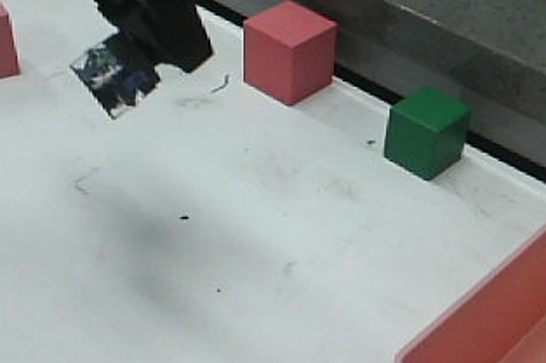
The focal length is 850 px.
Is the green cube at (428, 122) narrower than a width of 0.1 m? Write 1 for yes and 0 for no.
1
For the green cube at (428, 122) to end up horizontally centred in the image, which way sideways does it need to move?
left
